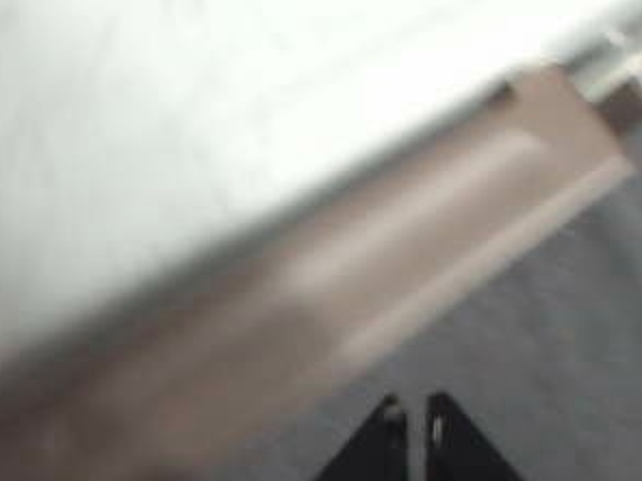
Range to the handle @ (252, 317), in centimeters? about 15.7 cm
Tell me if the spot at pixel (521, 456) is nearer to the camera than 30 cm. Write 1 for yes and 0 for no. 0
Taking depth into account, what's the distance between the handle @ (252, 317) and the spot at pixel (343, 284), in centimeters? about 1.6 cm
